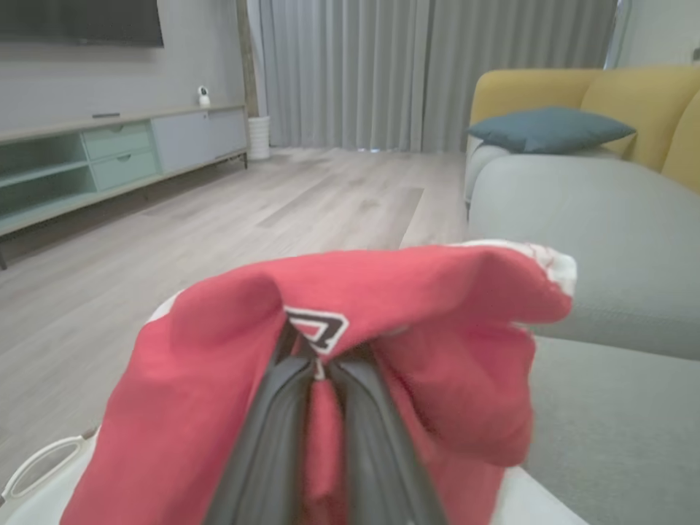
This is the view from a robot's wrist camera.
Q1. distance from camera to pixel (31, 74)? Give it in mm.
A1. approx. 1592 mm

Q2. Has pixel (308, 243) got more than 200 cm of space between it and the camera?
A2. no

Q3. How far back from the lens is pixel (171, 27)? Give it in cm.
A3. approx. 240.7 cm

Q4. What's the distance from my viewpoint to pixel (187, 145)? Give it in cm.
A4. approx. 224.0 cm

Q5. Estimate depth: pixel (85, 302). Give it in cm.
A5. approx. 112.7 cm

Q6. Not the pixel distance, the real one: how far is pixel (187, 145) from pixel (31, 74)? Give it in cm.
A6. approx. 83.6 cm

